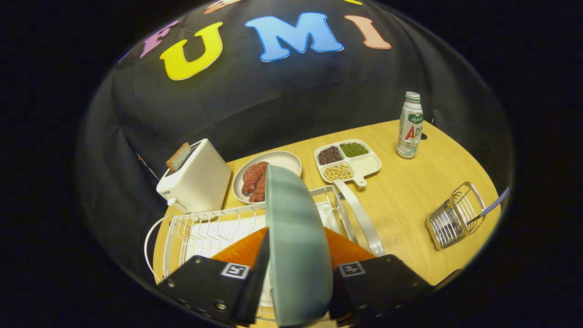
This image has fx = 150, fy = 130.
Input: What distance is the spot at [368, 166] from the camera at?
Output: Around 32.7 cm.
Input: What's the camera depth reading for the spot at [362, 181]?
Output: Around 29.5 cm.
Input: From where this photo was taken, how far away is the spot at [207, 234]?
Output: Around 27.4 cm.
Input: How far away from the viewer does the spot at [206, 160] sit?
Output: Around 32.7 cm.
Input: Which is closest to the camera between the spot at [343, 163] and the spot at [212, 240]?
Output: The spot at [212, 240].
Input: depth of the spot at [317, 146]
Output: Around 46.1 cm.
